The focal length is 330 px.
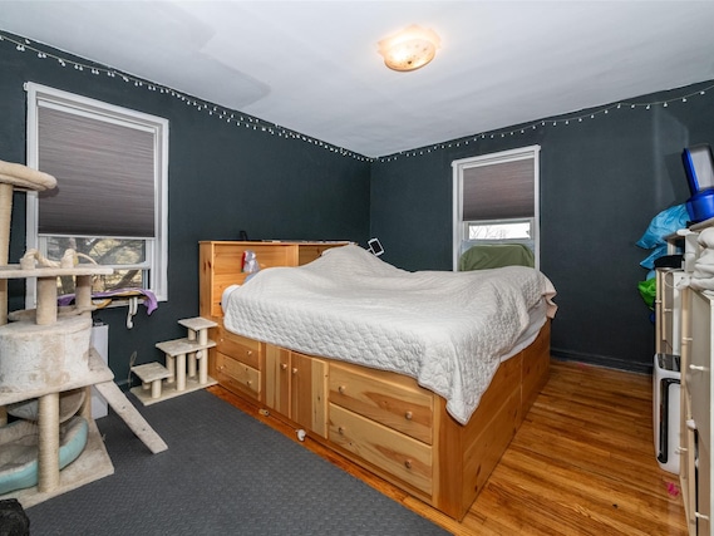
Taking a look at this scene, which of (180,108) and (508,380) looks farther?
(180,108)

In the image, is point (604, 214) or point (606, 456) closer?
point (606, 456)

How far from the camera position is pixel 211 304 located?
2.70 metres

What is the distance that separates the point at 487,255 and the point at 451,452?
2784 mm

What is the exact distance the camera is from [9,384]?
4.40 ft

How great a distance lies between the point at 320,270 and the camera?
2891mm

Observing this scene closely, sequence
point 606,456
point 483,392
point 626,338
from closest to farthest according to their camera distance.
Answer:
point 483,392 < point 606,456 < point 626,338

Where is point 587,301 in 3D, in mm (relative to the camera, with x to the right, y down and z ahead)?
(2206, 324, 3221)

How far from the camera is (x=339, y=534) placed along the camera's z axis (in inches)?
49.5

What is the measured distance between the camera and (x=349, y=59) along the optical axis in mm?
2314

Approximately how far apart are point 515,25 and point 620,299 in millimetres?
2501

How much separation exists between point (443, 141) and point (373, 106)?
133 cm

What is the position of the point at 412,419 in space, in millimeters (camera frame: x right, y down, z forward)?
(235, 649, 1426)

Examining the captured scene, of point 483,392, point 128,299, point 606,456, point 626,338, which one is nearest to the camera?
point 483,392

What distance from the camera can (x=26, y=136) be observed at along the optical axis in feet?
6.77

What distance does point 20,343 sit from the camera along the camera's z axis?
1325 millimetres

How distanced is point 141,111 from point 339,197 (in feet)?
7.52

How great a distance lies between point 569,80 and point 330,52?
189 cm

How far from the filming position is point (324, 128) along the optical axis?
11.9 ft

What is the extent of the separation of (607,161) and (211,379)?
156 inches

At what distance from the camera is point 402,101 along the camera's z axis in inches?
117

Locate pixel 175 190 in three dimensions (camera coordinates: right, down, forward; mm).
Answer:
(-1524, -651, 2755)
